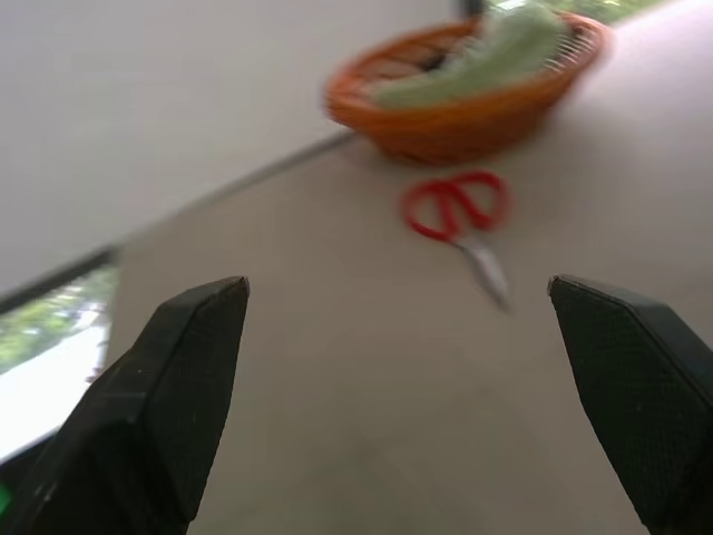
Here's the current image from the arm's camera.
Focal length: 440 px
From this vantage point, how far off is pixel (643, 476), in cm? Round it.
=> The depth is 7 centimetres.
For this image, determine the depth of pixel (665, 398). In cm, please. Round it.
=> It's 6 centimetres away.
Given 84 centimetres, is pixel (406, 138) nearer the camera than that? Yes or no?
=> Yes.
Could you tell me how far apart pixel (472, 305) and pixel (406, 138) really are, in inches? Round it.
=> Estimated: 7 inches.
